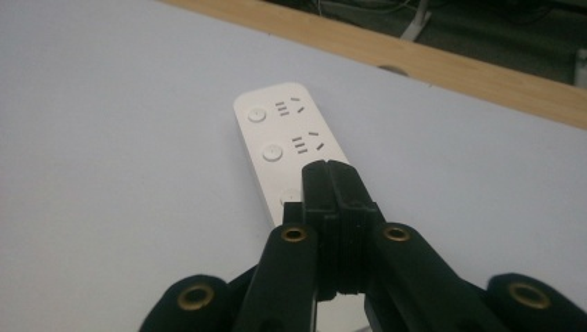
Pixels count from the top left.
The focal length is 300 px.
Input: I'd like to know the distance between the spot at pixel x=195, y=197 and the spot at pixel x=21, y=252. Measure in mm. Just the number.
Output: 124
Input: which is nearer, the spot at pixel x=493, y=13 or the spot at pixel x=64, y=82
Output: spot at pixel x=64, y=82
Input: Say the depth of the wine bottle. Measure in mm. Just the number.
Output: Wine bottle not found
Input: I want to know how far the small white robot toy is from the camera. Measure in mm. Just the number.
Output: Not visible
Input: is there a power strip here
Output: Yes
